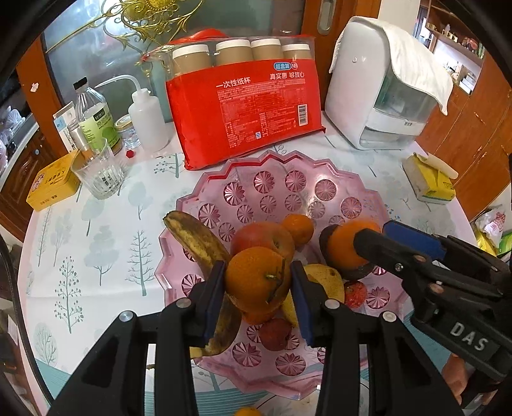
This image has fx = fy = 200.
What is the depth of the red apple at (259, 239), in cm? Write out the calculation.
True size ≈ 6.5 cm
Edges: (233, 237), (294, 242)
Apparent size = sqrt((294 - 233)^2 + (242 - 237)^2) = 61 px
Depth = focal length * true size / apparent size = 200 * 6.5 / 61 = 21.3 cm
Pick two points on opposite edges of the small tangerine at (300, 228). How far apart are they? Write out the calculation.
True size ≈ 4.1 cm
Edges: (291, 214), (309, 241)
Apparent size = sqrt((309 - 291)^2 + (241 - 214)^2) = 32 px
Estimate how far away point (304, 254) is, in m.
0.25
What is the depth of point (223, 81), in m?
0.23
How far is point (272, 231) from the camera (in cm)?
20.1
